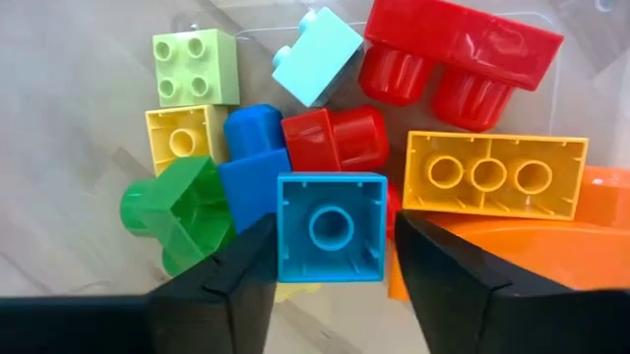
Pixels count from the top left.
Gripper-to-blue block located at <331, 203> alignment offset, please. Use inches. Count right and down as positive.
(-0.2, -0.6)
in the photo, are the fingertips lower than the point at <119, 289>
no
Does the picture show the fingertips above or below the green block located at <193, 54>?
below
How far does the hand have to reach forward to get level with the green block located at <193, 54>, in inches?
2.2
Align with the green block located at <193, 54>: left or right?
left
